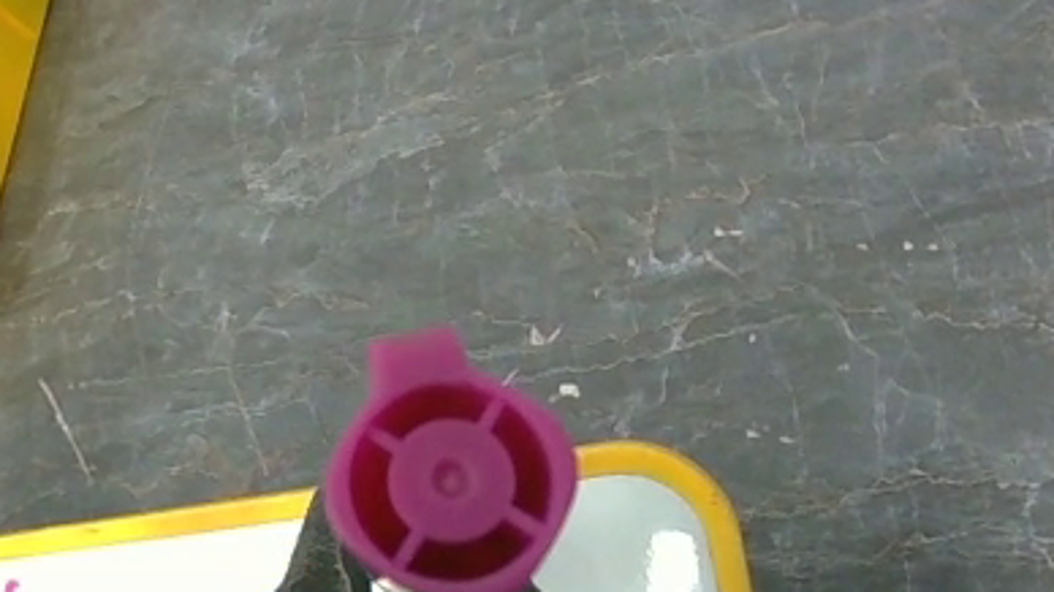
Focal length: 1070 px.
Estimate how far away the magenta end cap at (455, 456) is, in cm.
8.2
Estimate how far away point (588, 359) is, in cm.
36.6
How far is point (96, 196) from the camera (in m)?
0.516
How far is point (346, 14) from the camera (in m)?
0.488
